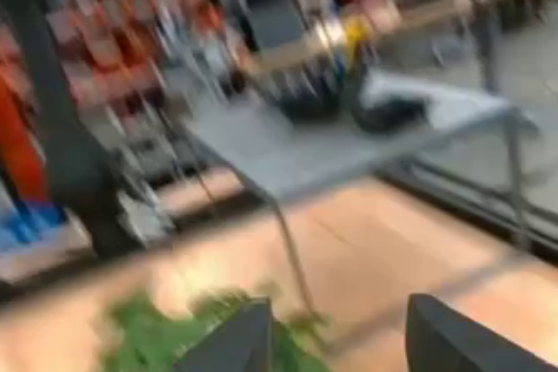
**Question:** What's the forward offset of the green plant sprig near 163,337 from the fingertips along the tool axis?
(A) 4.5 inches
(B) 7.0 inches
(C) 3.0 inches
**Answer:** B

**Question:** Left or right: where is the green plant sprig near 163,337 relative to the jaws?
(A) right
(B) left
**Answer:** B

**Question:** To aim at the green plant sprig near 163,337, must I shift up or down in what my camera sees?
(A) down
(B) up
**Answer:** A

